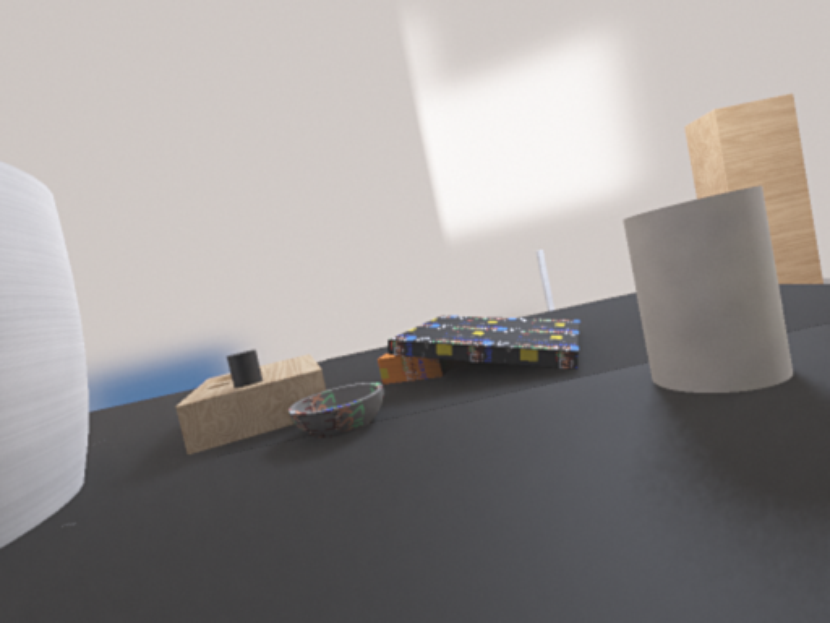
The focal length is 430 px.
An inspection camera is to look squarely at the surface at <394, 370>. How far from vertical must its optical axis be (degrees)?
90
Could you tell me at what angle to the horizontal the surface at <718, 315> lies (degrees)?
90
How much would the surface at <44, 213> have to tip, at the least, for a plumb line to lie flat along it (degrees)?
0
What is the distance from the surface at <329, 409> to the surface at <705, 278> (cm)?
17.9
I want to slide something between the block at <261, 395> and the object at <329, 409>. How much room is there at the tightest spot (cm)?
0.9
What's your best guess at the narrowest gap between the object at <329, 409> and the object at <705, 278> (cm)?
13.8
